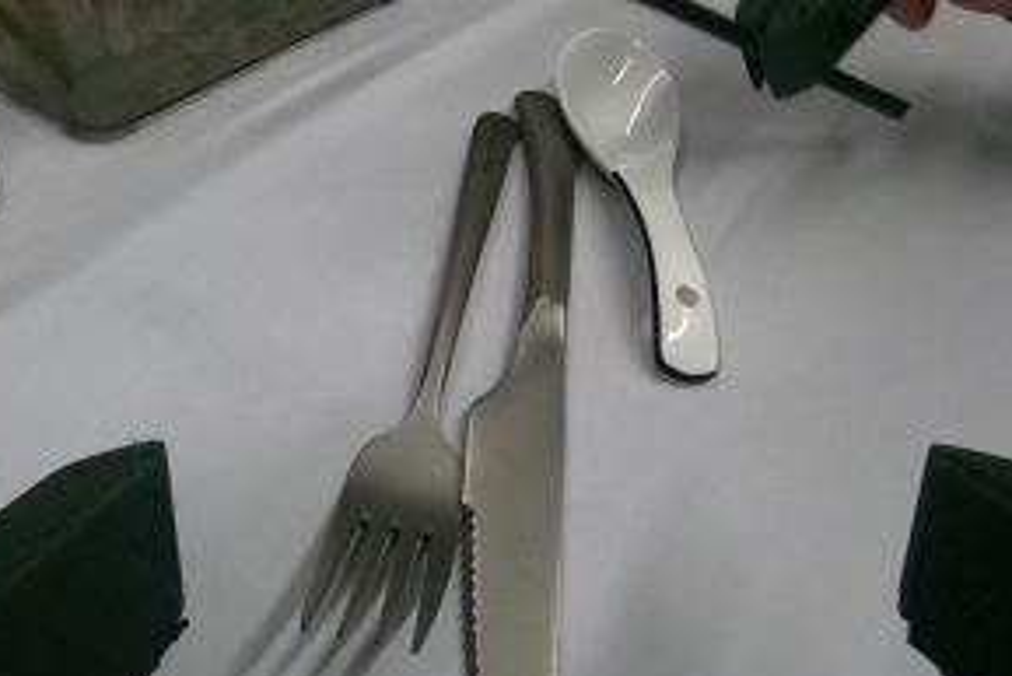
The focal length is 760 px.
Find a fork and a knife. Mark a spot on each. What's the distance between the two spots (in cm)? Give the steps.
Fork: at (393, 534), depth: about 14.6 cm
Knife: at (516, 415), depth: about 16.6 cm
Offset in the image plane: about 3.4 cm
Depth offset = 16.6 - 14.6 = 2.0 cm
Total distance = sqrt(offset in the image plane^2 + depth offset^2) = sqrt(3.4^2 + 2.0^2) = 3.9 cm
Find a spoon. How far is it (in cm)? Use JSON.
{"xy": [618, 99], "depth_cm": 23.5}
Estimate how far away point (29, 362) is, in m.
0.157
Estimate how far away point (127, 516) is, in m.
0.075
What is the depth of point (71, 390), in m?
0.155
